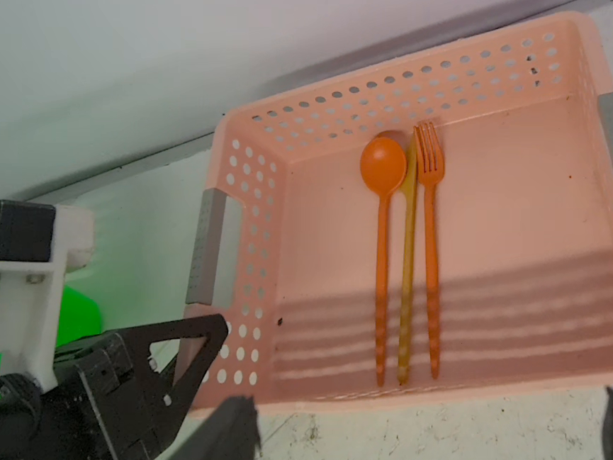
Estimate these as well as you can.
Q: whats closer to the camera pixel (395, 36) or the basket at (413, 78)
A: The basket at (413, 78) is in front.
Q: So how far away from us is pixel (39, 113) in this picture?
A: 0.533 m or so.
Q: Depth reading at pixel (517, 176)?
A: That's 0.337 m.
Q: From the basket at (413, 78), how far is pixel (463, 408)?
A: Approximately 0.219 m.
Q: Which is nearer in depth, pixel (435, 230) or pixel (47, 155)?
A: Should be pixel (435, 230).
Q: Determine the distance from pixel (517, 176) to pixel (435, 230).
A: About 0.074 m, straight-line.
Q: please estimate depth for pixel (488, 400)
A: Pixel (488, 400) sits about 0.314 m away.
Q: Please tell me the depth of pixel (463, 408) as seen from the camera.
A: Depth: 0.321 m.
